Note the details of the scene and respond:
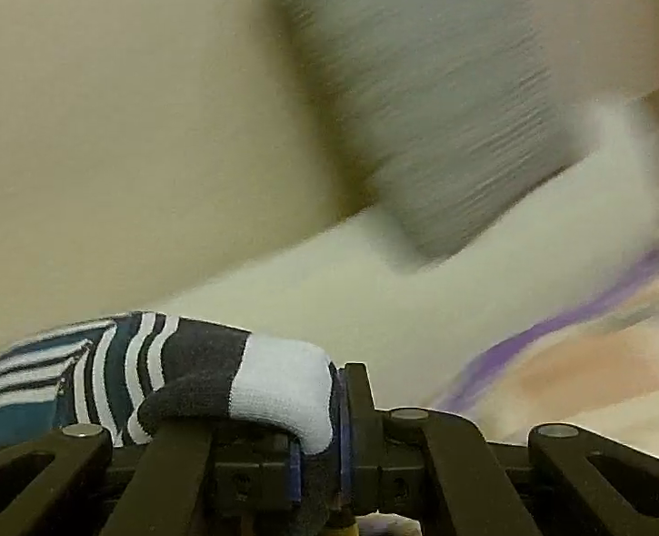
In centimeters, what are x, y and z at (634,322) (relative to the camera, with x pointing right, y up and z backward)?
(28.4, -5.3, -58.9)

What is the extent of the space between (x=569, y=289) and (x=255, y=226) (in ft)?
1.392

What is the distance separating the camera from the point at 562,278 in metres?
0.872

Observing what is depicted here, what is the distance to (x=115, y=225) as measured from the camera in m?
0.737

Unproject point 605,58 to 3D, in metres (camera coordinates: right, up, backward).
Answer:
(0.556, 0.413, -1.241)

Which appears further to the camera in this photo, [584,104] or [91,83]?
[584,104]

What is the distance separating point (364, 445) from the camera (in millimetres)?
99

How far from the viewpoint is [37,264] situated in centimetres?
69.2

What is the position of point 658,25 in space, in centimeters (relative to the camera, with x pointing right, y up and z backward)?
(76.3, 55.0, -136.8)

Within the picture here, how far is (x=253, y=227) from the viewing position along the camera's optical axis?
2.771 ft

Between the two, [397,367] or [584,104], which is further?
[584,104]

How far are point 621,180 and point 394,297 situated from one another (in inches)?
18.47

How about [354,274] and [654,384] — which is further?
[354,274]

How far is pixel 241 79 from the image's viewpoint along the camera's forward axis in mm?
792

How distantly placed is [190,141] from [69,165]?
0.483ft

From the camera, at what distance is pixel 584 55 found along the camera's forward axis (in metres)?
1.196

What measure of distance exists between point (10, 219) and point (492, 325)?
0.567 meters

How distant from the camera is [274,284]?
0.738 m

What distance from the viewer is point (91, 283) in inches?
28.89

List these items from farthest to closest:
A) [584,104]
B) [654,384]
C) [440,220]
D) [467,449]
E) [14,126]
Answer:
[584,104] → [440,220] → [14,126] → [654,384] → [467,449]

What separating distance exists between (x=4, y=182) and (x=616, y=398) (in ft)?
2.040

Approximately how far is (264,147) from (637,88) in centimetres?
93.6

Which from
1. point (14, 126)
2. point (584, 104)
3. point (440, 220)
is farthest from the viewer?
point (584, 104)
